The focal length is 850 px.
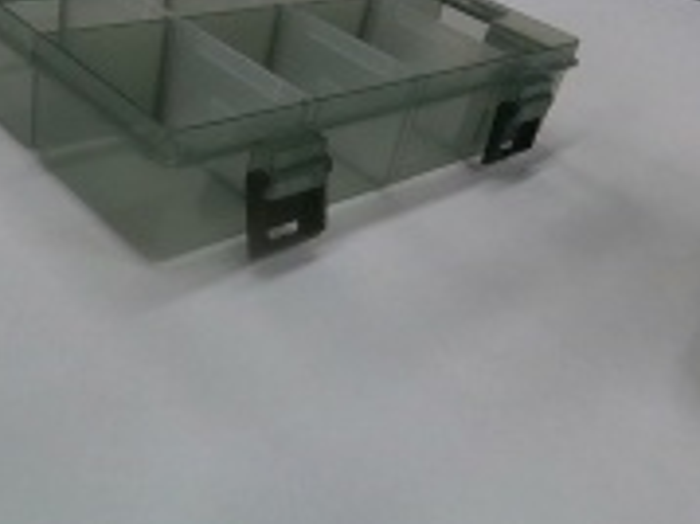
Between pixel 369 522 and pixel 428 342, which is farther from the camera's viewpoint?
pixel 428 342

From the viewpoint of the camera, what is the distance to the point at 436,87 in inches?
10.41

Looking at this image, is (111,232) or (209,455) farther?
(111,232)

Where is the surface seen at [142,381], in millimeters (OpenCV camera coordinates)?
(-46, 27, 185)

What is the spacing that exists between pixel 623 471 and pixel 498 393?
32 millimetres

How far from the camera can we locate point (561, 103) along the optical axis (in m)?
0.390

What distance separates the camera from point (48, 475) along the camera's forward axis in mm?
158

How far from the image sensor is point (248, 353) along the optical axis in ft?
0.662

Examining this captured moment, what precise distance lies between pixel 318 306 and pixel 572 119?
196 mm

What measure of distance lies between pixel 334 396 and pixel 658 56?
0.361 meters

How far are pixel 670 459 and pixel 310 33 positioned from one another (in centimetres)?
16.9

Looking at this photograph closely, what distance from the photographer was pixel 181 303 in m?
0.210

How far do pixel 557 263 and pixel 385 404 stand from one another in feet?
0.318

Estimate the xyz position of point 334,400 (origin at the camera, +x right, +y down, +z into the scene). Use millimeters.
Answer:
(-4, 32, 197)

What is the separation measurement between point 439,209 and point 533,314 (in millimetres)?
53

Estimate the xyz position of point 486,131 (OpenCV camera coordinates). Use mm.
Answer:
(47, -47, 308)

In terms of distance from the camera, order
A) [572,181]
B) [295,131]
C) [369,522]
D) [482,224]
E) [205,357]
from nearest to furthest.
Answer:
1. [369,522]
2. [205,357]
3. [295,131]
4. [482,224]
5. [572,181]

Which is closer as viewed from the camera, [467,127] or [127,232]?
[127,232]

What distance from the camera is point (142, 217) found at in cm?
21.9

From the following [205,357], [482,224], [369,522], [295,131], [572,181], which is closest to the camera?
[369,522]

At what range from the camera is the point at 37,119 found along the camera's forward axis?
0.237 metres

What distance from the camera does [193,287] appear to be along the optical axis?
8.51 inches

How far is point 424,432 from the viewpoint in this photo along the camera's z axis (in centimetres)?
19.6
